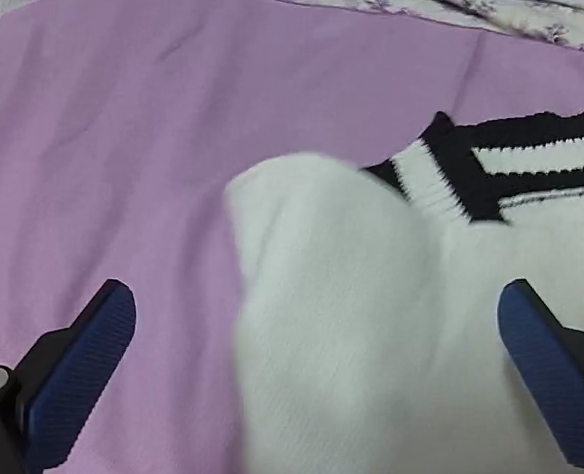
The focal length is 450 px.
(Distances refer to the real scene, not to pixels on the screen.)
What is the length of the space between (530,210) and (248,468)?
0.18 metres

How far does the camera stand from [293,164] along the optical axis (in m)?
0.21

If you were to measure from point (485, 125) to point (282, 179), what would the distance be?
136 millimetres

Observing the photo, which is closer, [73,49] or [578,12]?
[578,12]

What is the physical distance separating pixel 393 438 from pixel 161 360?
0.11m

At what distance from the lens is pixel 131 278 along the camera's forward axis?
226 millimetres

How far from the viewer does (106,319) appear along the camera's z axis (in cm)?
10.0

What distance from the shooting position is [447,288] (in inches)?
7.42

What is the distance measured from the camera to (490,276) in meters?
0.19

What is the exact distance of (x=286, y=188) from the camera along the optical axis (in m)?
0.20

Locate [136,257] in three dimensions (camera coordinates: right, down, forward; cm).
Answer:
(-8.4, 1.3, 23.5)

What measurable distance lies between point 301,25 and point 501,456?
1.127 ft

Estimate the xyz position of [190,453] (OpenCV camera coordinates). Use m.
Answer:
(-0.042, 0.092, 0.170)

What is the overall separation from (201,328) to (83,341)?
0.12 metres

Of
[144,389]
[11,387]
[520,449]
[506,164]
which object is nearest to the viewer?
[11,387]

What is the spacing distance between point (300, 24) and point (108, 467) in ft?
1.15

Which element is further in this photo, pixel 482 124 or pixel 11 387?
pixel 482 124

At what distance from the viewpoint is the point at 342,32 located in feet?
1.10

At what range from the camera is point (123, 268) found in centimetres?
23.1

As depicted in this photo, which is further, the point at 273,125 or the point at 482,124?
the point at 273,125

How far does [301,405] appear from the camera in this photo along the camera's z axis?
149 mm

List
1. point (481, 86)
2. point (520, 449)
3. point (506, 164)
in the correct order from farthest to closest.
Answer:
point (481, 86), point (506, 164), point (520, 449)

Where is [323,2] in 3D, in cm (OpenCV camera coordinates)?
(2.8, -21.5, 37.3)
